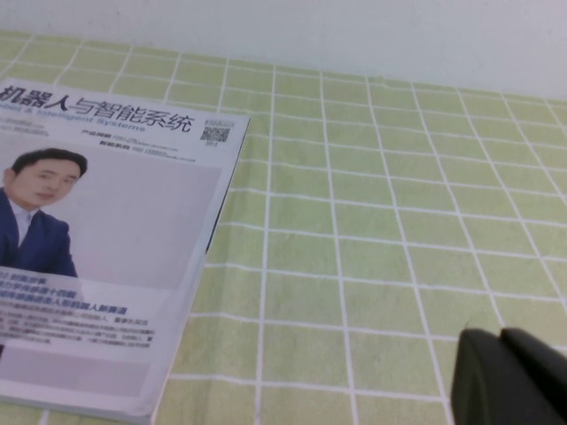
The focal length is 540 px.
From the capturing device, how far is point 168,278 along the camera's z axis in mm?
321

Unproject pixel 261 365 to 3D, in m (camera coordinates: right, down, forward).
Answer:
(-0.011, 0.075, 0.287)

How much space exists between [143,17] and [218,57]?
8.1 centimetres

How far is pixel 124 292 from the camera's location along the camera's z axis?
1.011 feet

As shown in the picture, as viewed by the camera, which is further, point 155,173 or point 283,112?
point 283,112

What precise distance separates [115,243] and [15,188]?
86mm

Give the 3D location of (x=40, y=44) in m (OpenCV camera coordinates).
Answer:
(-0.232, -0.172, 0.520)

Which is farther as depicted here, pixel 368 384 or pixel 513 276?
pixel 513 276

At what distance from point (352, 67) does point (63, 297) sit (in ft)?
1.283

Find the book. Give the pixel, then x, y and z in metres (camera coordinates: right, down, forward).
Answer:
(97, 239), at (-0.115, 0.010, 0.336)

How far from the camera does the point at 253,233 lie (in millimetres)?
363

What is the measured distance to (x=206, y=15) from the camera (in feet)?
1.743

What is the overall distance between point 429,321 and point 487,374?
0.791 ft

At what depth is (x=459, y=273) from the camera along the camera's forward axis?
0.365m

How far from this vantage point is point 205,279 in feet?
1.071

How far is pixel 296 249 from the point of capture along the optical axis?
0.358 m

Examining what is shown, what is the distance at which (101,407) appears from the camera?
255 mm

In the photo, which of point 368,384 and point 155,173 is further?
point 155,173
